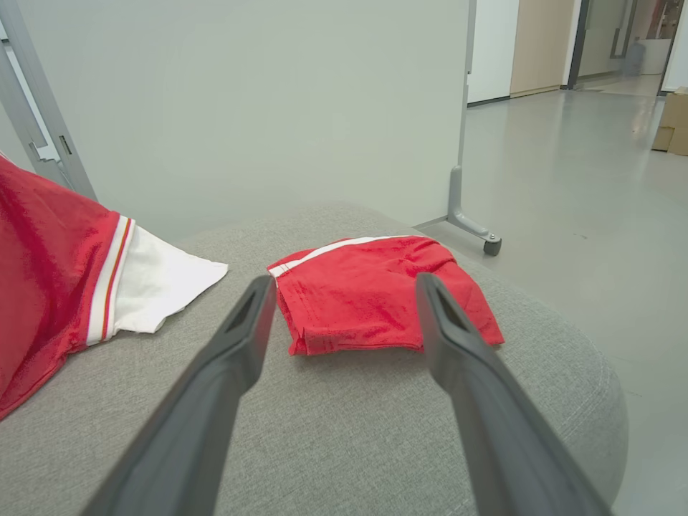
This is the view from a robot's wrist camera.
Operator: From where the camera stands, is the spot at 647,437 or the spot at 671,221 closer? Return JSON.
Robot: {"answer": "spot at 647,437"}
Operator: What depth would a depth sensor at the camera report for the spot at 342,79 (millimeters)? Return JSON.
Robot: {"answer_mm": 822}
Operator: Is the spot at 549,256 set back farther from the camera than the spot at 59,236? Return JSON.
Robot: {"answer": true}
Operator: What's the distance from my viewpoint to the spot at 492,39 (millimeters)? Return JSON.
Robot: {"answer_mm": 3278}
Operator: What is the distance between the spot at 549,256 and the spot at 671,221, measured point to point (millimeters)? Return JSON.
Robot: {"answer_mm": 523}
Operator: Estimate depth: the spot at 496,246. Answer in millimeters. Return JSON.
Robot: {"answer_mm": 1079}
